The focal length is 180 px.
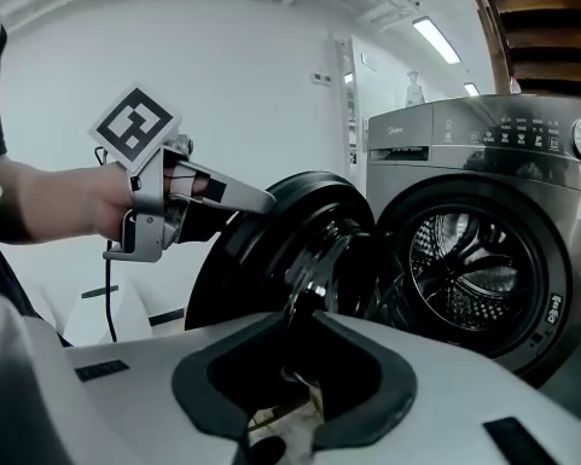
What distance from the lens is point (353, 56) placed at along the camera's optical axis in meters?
1.213

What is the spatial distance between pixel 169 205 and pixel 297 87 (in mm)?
1574

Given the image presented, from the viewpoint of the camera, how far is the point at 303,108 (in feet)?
4.315

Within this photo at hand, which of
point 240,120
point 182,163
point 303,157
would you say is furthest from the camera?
point 303,157

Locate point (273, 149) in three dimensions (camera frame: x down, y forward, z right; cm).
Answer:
(-64.3, 132.3, -13.5)

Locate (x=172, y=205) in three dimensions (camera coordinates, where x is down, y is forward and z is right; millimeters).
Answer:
(-27, 175, -126)

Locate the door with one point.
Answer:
(317,255)

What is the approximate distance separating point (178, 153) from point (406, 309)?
62.3 centimetres

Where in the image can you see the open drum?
[475,255]

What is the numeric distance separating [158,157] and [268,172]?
131.2 centimetres

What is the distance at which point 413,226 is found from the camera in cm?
38.8

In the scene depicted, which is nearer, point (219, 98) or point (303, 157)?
point (219, 98)

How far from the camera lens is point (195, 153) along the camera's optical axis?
1.092 meters

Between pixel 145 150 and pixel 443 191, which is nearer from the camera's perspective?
pixel 145 150

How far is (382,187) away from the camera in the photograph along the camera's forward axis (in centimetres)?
43.6

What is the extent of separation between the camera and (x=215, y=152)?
115.0 cm

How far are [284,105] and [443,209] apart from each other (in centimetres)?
138.6

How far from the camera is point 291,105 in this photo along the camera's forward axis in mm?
1265

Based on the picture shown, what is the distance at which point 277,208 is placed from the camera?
209 mm
